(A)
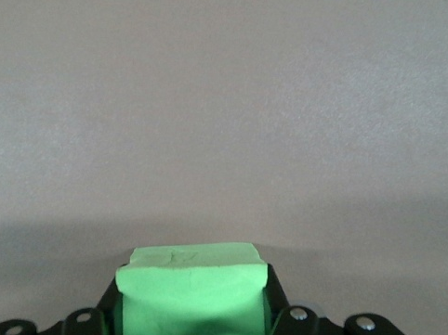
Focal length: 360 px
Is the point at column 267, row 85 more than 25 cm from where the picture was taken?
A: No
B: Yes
A
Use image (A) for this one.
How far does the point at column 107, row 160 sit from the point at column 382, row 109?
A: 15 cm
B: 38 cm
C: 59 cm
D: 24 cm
A
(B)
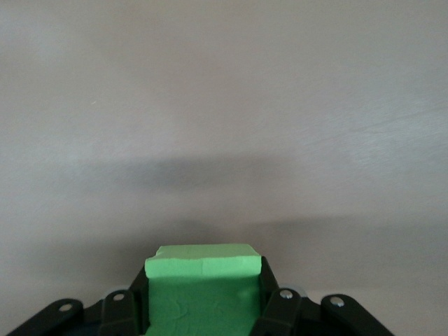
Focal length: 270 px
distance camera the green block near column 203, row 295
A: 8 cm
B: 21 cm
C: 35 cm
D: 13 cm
D
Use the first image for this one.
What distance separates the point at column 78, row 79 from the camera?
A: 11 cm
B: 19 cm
B
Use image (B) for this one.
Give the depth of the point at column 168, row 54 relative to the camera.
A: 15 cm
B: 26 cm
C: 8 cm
B
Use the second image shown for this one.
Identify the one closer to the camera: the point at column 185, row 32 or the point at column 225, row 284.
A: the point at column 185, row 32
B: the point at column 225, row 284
B
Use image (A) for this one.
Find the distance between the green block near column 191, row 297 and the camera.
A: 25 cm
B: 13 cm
B
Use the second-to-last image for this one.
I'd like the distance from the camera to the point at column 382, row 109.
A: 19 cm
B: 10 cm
A
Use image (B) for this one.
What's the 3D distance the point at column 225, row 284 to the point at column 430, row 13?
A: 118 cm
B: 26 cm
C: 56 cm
B
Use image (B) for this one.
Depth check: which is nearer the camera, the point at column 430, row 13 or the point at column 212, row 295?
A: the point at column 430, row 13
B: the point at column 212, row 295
B
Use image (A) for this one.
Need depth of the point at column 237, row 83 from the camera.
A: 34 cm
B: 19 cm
B
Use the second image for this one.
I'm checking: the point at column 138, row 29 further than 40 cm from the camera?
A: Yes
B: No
B
